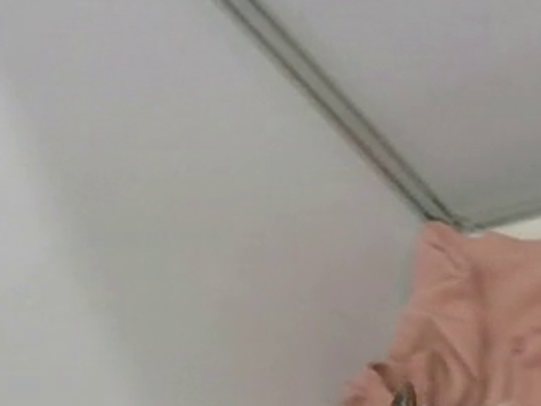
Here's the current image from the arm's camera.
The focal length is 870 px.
The camera is separated from the point at <29, 191> by 0.79 m.
The camera is separated from the point at <529, 256> by 0.91 m.
The camera is separated from the point at <356, 171> by 1.08 m.
The camera is separated from the point at <316, 83> by 1.04 m.
The camera is separated from the point at <192, 400> by 0.83 m.
The camera is separated from the point at <379, 33> by 0.97 m.
Relative to the camera, the point at <371, 17> sits at a depth of 0.96 m.
The Euclidean distance from the point at <29, 191> to the point at <379, 33> measures 0.41 m.
